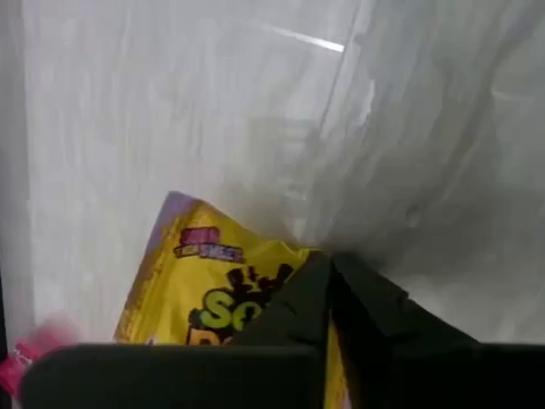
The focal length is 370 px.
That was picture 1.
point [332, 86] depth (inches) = 3.1
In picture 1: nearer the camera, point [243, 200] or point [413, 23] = point [413, 23]
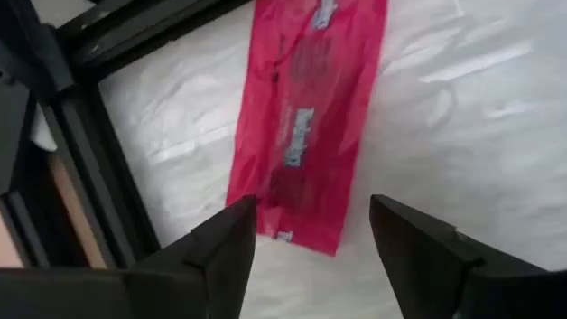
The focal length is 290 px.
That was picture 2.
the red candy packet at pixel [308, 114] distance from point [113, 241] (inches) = 4.6
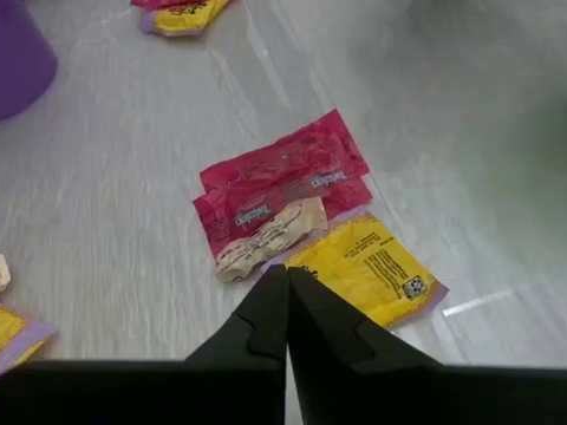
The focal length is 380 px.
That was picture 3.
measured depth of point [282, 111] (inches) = 11.9
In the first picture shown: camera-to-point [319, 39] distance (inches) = 3.0
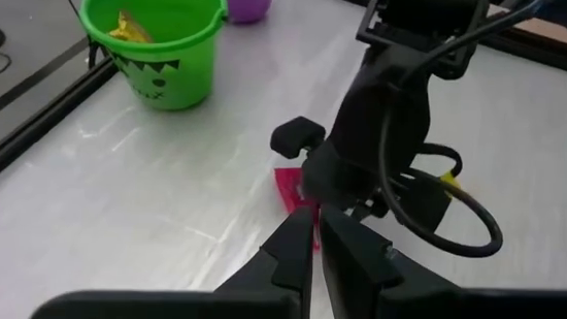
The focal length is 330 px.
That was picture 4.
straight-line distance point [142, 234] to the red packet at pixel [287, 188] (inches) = 6.9
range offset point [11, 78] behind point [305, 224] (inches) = 61.9
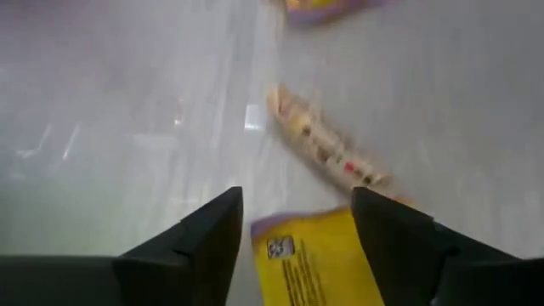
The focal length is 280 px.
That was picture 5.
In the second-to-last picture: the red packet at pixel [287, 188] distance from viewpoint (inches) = 16.2
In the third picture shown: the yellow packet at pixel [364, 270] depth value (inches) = 8.9
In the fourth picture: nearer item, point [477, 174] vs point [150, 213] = point [150, 213]
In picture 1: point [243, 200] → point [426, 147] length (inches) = 1.8
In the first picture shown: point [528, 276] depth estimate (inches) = 3.1
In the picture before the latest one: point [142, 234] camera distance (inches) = 14.5
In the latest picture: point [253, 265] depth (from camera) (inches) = 5.1
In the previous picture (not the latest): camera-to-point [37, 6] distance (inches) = 79.6
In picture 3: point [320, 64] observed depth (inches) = 12.5
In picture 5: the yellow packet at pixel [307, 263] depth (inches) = 4.8
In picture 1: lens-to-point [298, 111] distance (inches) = 3.3
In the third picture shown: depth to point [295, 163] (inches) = 10.5
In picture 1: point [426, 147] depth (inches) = 3.0
